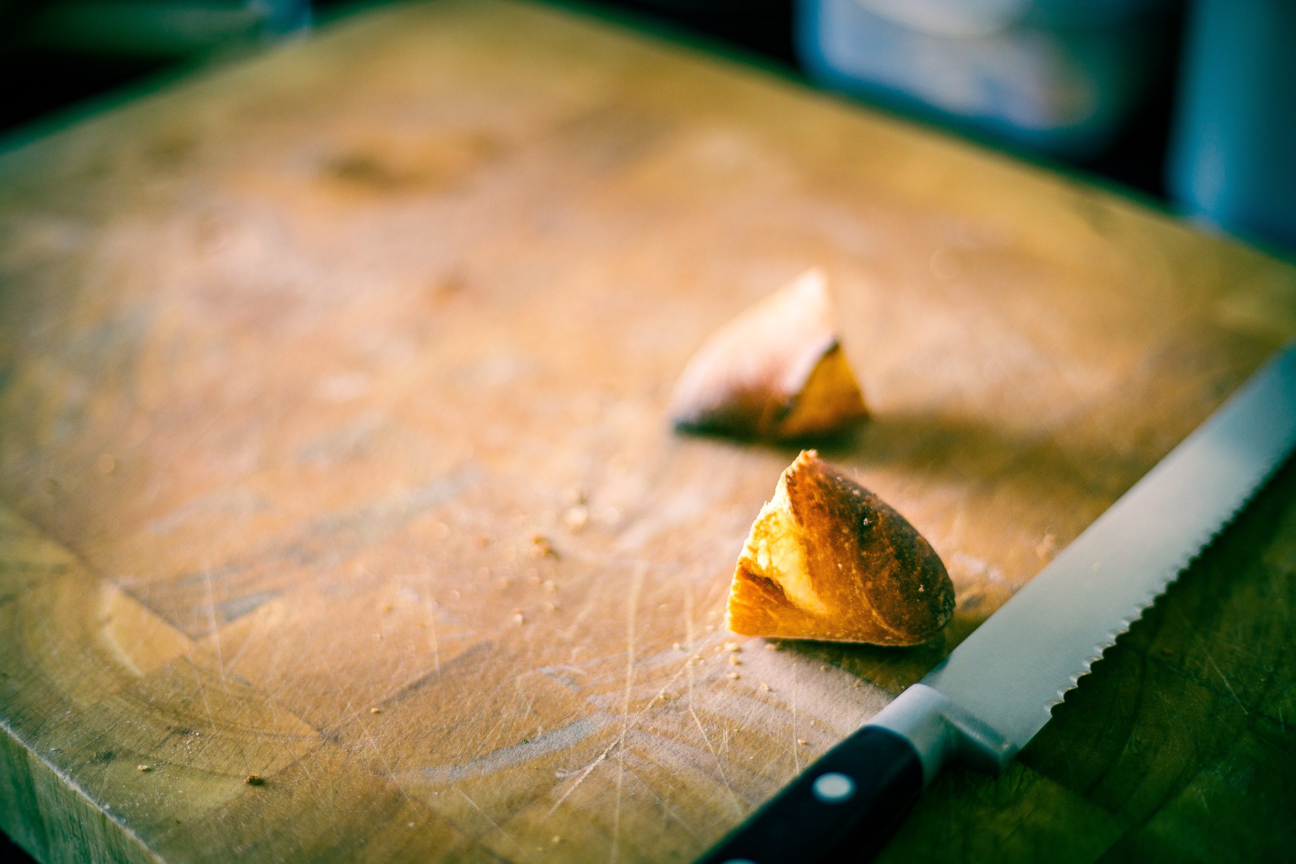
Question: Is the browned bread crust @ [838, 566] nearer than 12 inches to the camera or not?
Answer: No.

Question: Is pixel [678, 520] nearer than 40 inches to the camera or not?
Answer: Yes.

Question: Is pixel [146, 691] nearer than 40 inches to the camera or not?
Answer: Yes.

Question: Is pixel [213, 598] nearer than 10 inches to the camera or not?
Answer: No.

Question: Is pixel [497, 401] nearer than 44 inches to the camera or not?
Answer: Yes.

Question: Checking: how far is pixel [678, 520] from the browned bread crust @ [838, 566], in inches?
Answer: 3

